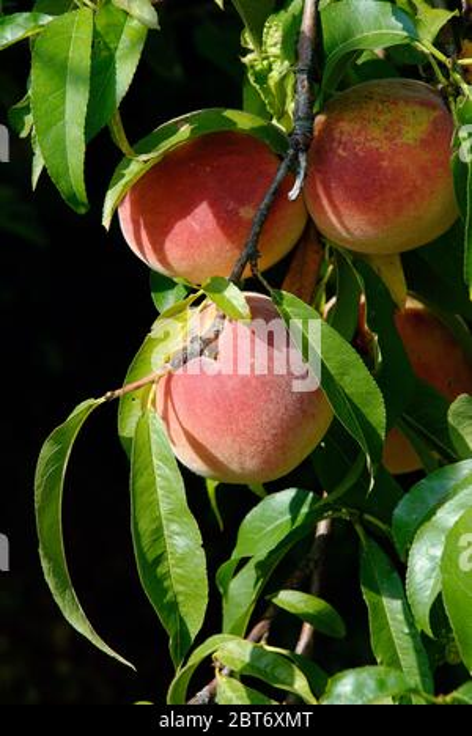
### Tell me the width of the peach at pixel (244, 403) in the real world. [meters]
0.068 m

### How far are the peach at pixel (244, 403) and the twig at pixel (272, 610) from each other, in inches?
6.3 in

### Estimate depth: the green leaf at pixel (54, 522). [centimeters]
78.6 cm

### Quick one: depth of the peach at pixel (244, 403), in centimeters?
79.2 cm

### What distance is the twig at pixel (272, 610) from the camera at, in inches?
36.1 in

